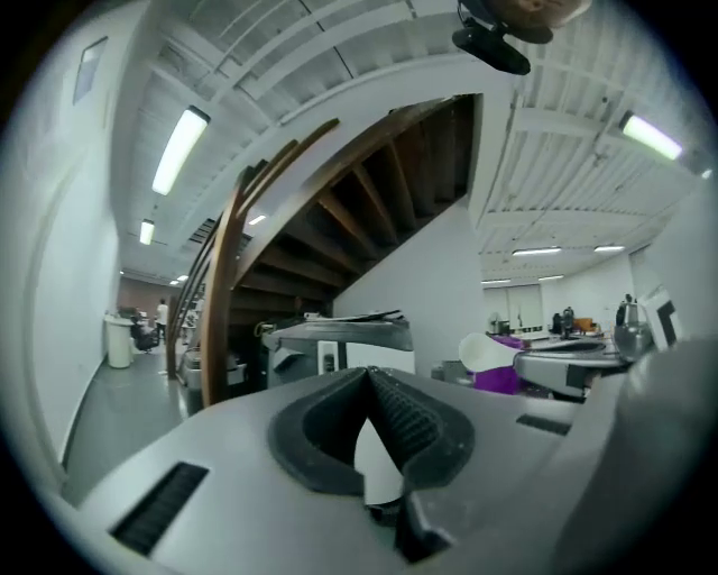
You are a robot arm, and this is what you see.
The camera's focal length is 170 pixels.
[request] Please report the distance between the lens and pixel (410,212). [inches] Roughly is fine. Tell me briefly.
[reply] The distance from the camera to pixel (410,212) is 61 inches.
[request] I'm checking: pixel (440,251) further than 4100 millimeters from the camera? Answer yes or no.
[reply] No.
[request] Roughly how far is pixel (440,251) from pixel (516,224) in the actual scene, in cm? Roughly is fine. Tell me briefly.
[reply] The distance of pixel (440,251) from pixel (516,224) is about 167 centimeters.
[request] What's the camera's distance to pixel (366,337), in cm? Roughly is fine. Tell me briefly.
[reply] Looking through the camera, pixel (366,337) is about 63 centimeters away.
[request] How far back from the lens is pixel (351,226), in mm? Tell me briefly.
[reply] In camera coordinates, pixel (351,226) has a depth of 1316 millimeters.
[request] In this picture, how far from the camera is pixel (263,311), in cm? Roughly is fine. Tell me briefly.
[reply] In this image, the depth of pixel (263,311) is roughly 154 centimeters.
